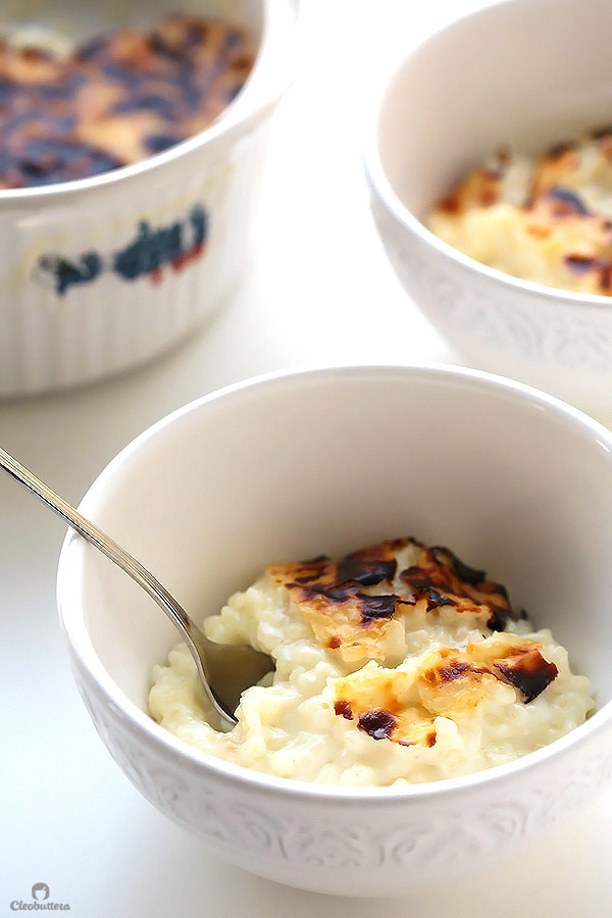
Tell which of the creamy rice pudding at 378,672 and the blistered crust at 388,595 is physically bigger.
creamy rice pudding
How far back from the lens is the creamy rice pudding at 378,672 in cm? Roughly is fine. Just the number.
47
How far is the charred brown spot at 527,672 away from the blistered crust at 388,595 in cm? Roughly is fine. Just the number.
4
